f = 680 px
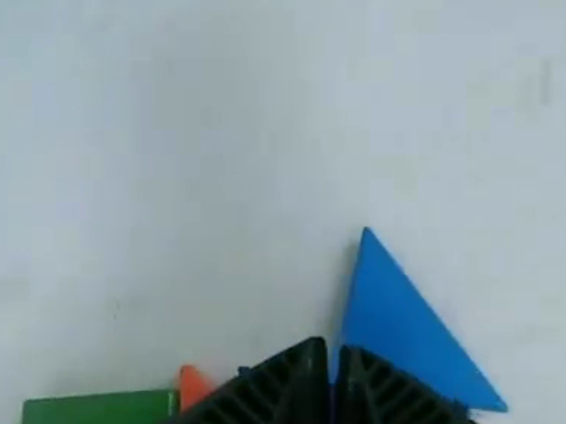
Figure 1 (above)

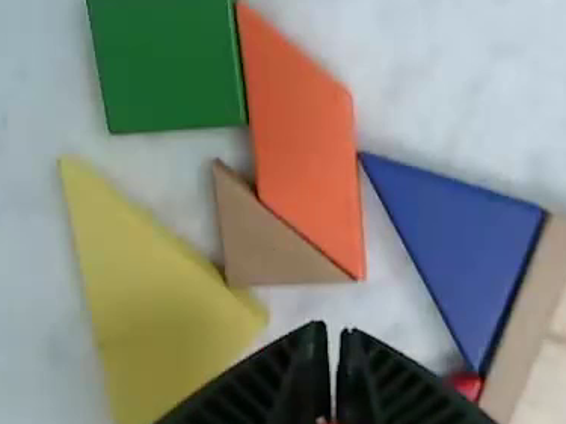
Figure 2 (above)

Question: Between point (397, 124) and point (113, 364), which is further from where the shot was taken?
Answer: Point (113, 364).

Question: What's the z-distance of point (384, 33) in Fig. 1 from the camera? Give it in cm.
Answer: 16.0 centimeters.

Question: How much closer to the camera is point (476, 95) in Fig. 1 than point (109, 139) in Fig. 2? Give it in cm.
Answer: 2.3 centimeters.

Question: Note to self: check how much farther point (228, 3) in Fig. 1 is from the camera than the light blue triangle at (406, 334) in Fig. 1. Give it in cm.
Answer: 3.9 centimeters.

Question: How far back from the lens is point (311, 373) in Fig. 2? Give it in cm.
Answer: 12.0 centimeters.

